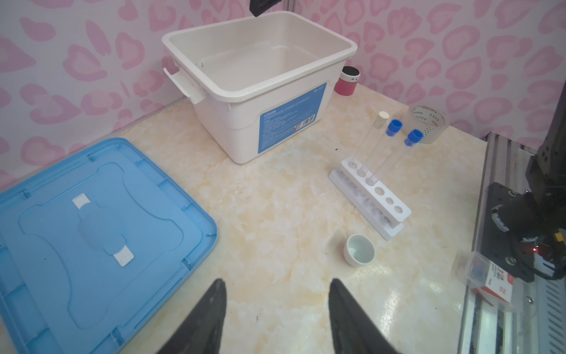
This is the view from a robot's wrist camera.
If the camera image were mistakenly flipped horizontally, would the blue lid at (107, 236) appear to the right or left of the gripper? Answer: Right.
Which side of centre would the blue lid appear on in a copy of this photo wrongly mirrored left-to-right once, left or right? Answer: Right.
